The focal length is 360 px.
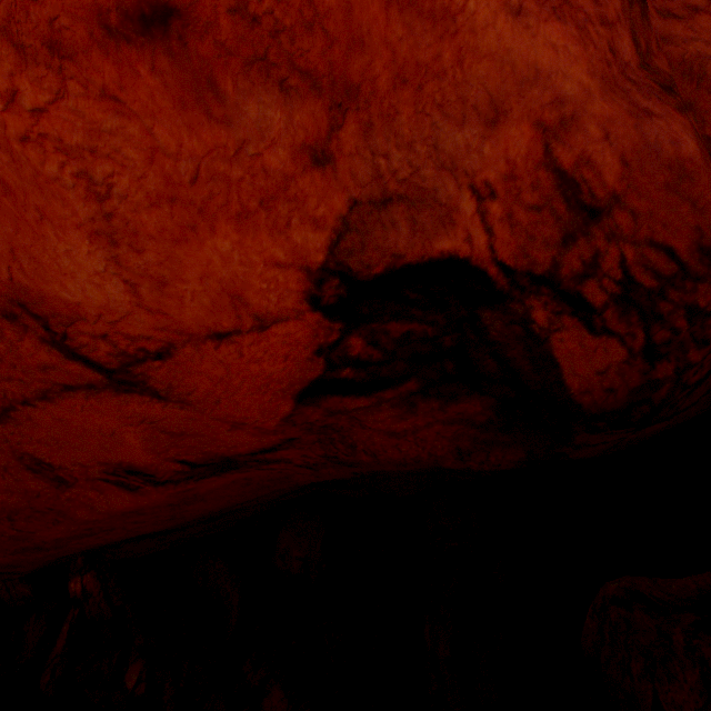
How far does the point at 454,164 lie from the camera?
234 centimetres

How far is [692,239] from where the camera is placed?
9.43 feet

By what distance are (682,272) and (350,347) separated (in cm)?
284

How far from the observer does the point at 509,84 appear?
2.17 metres

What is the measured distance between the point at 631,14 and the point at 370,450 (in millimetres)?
4270

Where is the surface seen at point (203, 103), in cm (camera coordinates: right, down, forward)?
(-74, -123, 174)

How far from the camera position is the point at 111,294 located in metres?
2.15

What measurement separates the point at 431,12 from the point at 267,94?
96 cm

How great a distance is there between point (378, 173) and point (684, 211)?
253 cm

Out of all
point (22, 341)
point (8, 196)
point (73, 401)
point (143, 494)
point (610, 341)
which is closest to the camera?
point (8, 196)

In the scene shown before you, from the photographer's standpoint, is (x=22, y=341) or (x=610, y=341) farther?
(x=610, y=341)

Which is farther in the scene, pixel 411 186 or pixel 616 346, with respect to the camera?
pixel 616 346

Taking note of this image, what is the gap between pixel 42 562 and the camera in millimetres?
4645

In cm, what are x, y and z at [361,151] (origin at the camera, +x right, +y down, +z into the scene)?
(4, -121, 212)

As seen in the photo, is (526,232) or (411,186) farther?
(526,232)

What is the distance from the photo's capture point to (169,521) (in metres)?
4.88

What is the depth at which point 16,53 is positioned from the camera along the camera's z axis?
1.44m

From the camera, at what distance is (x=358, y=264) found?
251 cm

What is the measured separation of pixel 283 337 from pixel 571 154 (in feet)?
8.00

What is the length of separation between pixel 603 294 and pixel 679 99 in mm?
1614

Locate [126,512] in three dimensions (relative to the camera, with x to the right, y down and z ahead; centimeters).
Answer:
(-254, 174, 393)

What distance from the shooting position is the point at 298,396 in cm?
305

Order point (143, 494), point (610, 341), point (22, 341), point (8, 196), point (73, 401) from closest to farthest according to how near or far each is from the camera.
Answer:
point (8, 196)
point (22, 341)
point (73, 401)
point (610, 341)
point (143, 494)
